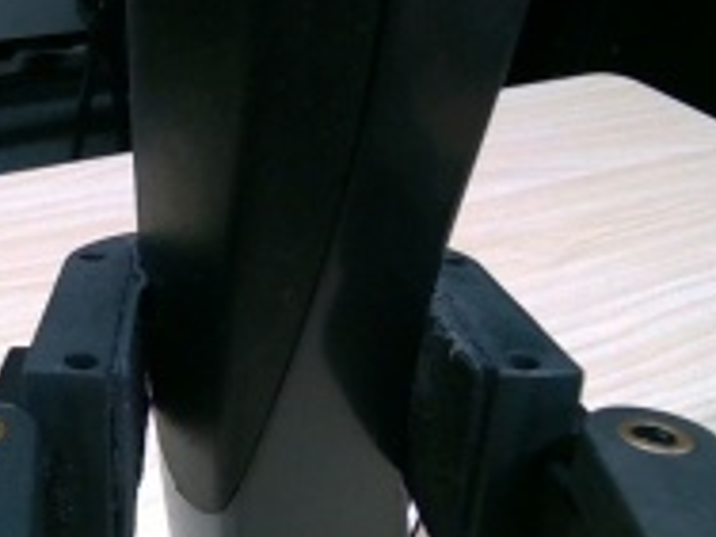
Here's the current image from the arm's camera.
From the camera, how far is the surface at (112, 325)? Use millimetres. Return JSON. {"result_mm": 83}
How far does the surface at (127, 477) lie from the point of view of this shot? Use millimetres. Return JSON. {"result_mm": 82}
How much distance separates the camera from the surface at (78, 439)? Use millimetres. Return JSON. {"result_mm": 75}
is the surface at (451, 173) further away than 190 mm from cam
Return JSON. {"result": false}
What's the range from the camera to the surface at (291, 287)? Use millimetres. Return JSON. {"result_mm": 79}
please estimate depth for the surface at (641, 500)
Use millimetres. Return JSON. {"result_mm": 70}
